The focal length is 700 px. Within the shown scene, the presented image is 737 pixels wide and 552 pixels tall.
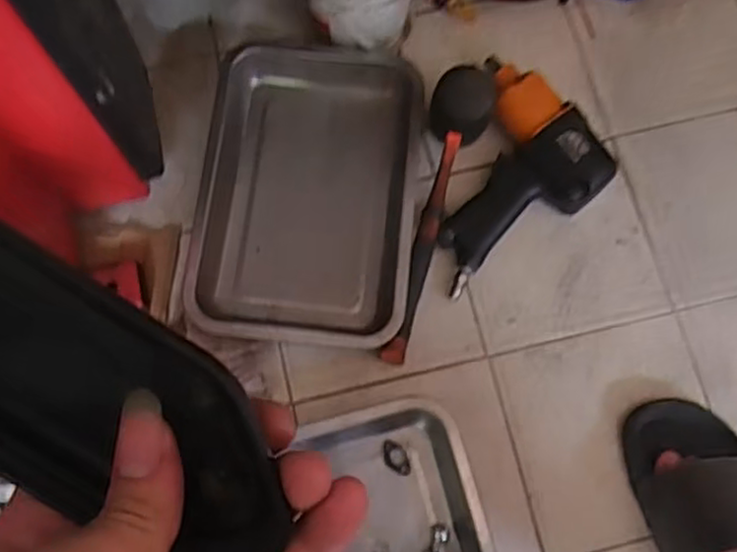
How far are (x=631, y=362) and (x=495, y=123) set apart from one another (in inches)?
11.14

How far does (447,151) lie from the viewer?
2.348 feet

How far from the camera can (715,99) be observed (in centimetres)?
78.9

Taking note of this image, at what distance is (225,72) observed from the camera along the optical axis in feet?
2.411

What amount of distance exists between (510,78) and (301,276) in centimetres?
30.1

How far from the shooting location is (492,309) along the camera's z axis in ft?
2.366

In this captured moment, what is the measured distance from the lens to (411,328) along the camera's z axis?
2.273ft

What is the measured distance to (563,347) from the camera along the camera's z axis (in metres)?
0.719

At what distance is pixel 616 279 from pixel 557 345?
9.7cm

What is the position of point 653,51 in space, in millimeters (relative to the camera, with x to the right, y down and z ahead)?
(327, -257, 805)

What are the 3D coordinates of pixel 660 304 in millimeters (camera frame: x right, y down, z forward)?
(303, 29, 730)

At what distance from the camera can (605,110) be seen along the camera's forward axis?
78.6cm

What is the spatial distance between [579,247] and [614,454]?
0.214 metres

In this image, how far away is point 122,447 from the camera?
184 mm

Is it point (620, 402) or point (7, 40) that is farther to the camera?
point (620, 402)

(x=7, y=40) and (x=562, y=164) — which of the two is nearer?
(x=7, y=40)

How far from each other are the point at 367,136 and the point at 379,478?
1.171ft

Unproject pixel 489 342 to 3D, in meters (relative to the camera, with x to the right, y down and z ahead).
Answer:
(0.123, 0.068, 0.716)

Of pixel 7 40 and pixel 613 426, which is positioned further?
pixel 613 426

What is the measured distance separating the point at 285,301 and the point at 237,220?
0.329 ft

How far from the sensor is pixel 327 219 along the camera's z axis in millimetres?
747

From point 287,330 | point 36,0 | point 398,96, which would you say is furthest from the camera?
point 398,96

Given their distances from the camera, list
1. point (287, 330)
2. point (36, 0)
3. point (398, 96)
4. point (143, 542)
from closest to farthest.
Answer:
point (143, 542)
point (36, 0)
point (287, 330)
point (398, 96)
